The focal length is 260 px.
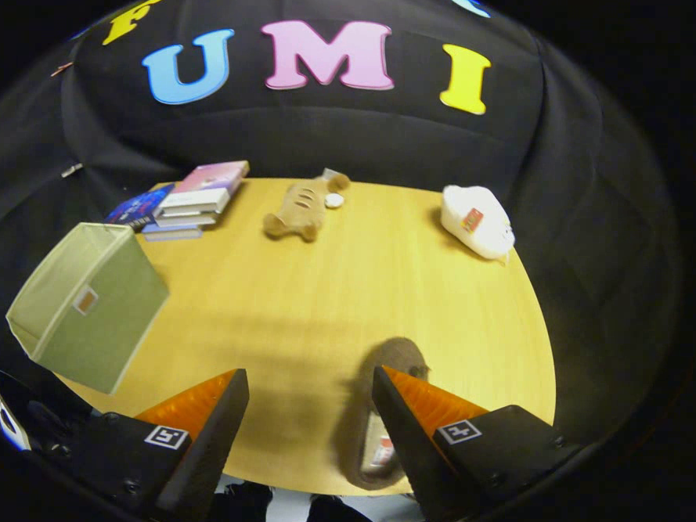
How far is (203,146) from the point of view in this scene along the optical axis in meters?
0.695

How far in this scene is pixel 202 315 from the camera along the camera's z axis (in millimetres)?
365

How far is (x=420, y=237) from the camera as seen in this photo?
53.7cm

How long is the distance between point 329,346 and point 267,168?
69.3 centimetres

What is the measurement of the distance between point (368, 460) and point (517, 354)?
0.301m

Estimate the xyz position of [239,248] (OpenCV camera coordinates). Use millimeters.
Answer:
(-220, -31, 494)

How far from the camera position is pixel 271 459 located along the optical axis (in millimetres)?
205

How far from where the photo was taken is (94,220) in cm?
71.6

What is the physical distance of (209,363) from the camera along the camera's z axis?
11.84 inches

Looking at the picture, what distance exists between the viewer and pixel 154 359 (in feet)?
0.939

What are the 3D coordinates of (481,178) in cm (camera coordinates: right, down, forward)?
(48.4, -33.6, 78.2)

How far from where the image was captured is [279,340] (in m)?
0.345

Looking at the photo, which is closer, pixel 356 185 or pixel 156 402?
pixel 156 402

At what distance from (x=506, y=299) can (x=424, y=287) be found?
0.171m

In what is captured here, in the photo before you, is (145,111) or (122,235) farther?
(145,111)

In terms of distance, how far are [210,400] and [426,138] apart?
84.6 centimetres

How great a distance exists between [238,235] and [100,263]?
0.323 meters

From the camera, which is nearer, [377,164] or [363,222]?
[363,222]

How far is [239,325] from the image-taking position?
0.357 m

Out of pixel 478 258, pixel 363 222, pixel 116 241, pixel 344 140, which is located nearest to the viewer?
pixel 116 241

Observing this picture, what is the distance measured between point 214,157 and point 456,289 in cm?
84.8

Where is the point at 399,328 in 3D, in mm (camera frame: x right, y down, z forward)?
(80, 115, 372)

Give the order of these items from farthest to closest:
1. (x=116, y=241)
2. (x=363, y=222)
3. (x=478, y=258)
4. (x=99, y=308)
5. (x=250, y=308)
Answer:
(x=363, y=222) → (x=478, y=258) → (x=250, y=308) → (x=116, y=241) → (x=99, y=308)
